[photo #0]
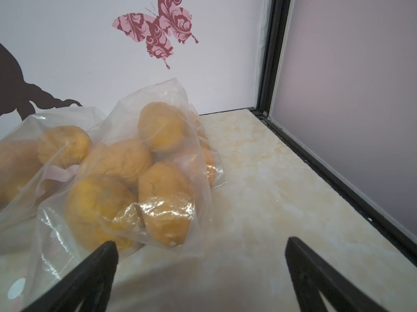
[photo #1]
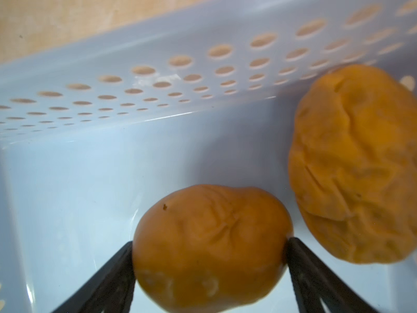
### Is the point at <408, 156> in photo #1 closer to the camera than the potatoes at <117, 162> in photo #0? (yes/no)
Yes.

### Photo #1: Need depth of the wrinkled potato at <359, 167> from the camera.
7.0 cm.

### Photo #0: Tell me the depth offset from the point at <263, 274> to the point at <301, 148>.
20.0 cm.

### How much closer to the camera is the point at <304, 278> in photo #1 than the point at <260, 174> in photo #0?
21.0 cm.

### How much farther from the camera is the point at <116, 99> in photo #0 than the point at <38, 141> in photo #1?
27.6 cm.

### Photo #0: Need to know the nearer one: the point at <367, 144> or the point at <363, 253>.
The point at <363, 253>.

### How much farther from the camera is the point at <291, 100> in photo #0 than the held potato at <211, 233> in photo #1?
34.5 cm.

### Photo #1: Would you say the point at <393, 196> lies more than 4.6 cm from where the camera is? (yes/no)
Yes.

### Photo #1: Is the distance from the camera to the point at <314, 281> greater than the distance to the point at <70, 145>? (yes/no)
No.

